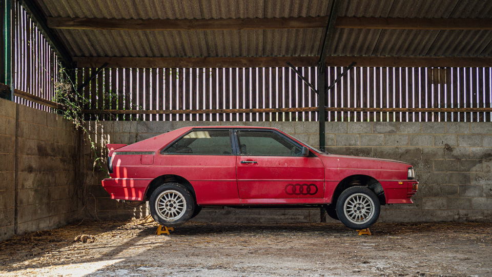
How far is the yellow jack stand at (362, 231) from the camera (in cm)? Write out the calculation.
Opposite edges: (356, 229), (371, 234)
Real size ≈ 25.1 cm
Apparent size = √((371 − 356)² + (234 − 229)²) = 16 px
Focal length ≈ 400 px
Depth = focal length × real size ÷ apparent size = 400 × 25.1 ÷ 16 = 627.5 cm
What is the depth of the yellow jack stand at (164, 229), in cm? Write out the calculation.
Opposite edges: (158, 227), (173, 230)
Real size ≈ 25.7 cm
Apparent size = √((173 − 158)² + (230 − 227)²) = 15 px
Depth = focal length × real size ÷ apparent size = 400 × 25.7 ÷ 15 = 685.3 cm
